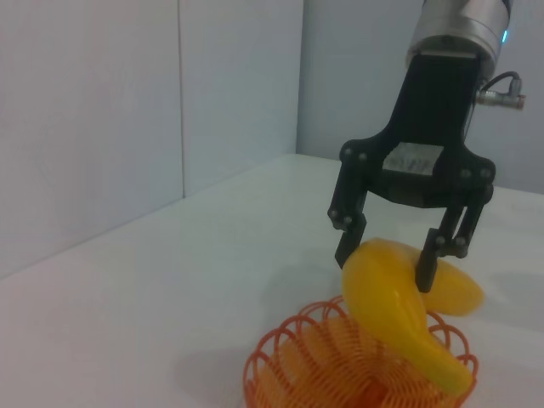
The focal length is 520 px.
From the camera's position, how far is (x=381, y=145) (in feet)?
1.191

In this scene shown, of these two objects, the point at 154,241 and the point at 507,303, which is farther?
the point at 154,241

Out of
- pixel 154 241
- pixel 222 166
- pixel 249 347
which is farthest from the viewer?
pixel 222 166

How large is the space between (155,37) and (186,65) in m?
0.070

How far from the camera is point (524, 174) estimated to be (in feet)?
2.973

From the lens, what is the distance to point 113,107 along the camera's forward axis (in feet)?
1.970

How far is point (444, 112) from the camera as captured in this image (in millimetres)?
355

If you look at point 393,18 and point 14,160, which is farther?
point 393,18

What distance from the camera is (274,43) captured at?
2.921 ft

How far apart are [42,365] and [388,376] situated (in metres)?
0.267

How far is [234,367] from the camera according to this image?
1.364 ft

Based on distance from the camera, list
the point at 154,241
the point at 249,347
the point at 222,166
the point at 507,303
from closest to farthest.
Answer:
the point at 249,347, the point at 507,303, the point at 154,241, the point at 222,166

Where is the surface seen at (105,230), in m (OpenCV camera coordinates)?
(-0.197, 0.030, 0.638)

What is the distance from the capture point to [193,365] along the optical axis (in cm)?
41.7

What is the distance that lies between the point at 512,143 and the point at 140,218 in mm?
639

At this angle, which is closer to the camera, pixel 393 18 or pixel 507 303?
pixel 507 303

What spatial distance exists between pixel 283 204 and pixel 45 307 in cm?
37.8

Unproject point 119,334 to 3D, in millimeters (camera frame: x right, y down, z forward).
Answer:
(-127, 112, 453)

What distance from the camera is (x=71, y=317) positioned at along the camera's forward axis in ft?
1.560

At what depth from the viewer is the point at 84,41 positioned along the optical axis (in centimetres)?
54.6

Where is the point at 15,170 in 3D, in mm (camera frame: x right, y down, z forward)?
(-243, -35, 507)

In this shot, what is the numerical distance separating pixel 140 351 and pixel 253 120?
53.1 centimetres

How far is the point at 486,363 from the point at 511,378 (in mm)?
22
